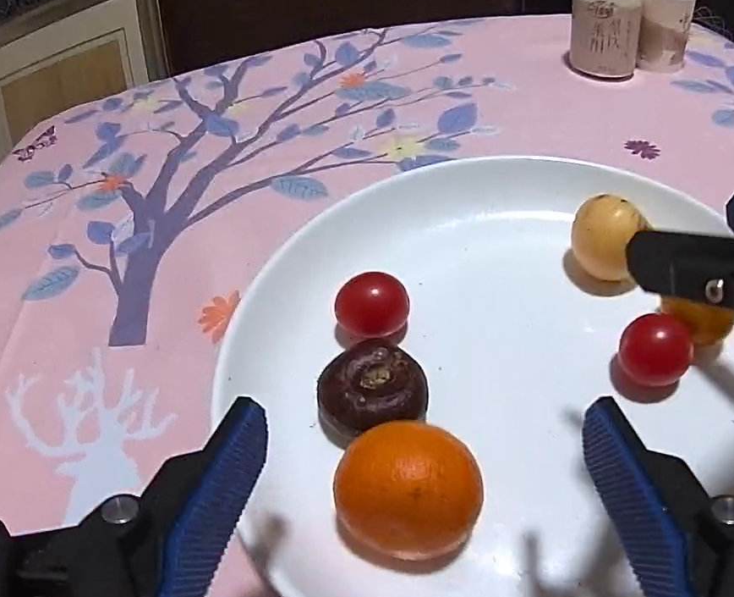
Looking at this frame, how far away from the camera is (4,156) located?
3.794 feet

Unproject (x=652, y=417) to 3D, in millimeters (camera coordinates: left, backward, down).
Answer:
(-115, -185, 50)

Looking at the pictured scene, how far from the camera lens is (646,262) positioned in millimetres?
127

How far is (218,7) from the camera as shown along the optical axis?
107.2 centimetres

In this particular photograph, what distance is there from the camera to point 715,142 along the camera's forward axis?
0.324m

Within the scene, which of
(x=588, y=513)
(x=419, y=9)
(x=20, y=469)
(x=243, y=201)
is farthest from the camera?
(x=419, y=9)

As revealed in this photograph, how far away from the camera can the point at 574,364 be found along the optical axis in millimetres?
210

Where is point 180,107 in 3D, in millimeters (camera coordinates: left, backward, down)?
(187, -465, -184)

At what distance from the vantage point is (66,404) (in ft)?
0.767

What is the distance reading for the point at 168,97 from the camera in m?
0.485

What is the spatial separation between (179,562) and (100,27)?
1.331 metres

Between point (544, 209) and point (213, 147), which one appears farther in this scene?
point (213, 147)

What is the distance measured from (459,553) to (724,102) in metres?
0.440

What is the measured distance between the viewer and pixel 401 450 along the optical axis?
0.147 meters

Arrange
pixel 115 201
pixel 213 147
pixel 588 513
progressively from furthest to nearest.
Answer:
pixel 213 147 > pixel 115 201 > pixel 588 513

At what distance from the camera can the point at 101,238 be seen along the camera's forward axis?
327 millimetres

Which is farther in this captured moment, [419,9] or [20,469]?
[419,9]

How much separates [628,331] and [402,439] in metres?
0.105

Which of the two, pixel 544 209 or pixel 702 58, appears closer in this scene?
pixel 544 209

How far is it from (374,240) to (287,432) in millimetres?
107

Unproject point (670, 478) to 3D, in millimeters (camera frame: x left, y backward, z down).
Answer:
(-54, -78, 34)

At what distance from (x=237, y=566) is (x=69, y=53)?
1317 millimetres

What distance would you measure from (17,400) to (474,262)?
260 mm
